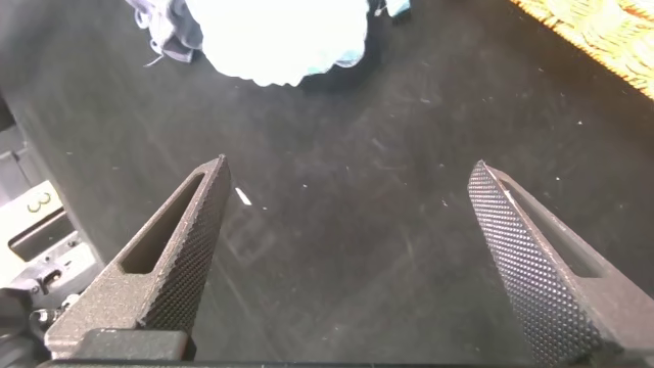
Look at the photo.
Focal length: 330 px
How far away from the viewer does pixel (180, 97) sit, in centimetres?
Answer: The camera is 35.0 centimetres from pixel (180, 97).
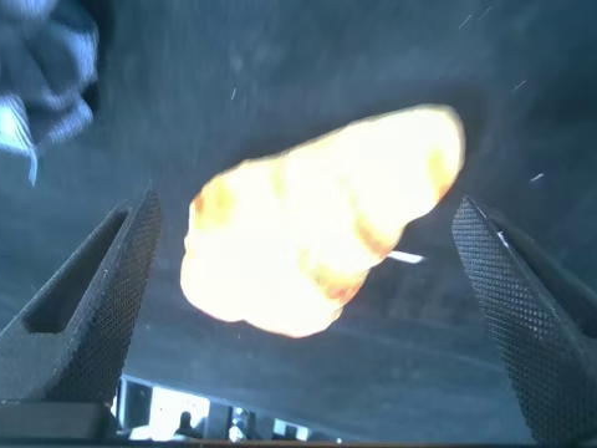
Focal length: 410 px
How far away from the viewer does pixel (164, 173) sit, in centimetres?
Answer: The camera is 18.7 centimetres from pixel (164, 173).
